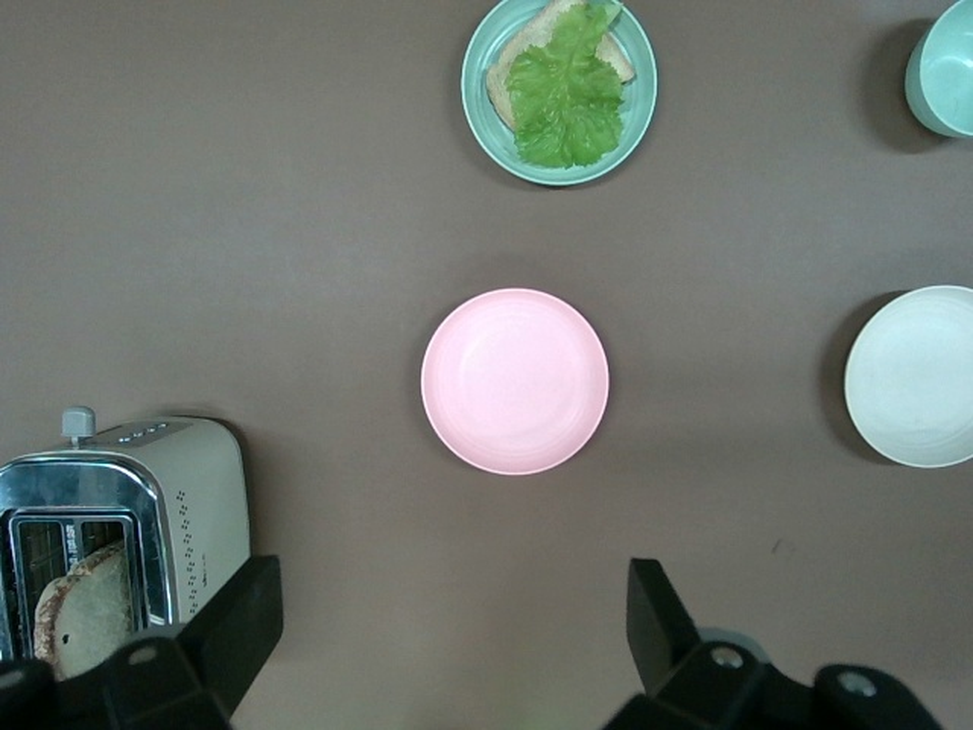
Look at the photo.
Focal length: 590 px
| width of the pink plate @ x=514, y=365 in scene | 7.9 inches |
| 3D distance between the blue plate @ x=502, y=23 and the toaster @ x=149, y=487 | 21.8 inches |
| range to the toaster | 19.4 inches |
